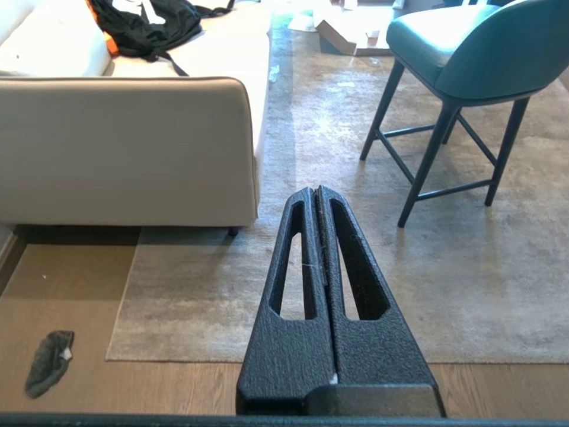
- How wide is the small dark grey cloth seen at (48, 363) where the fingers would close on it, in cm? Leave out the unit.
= 10.8
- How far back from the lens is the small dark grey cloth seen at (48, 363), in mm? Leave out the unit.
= 1095
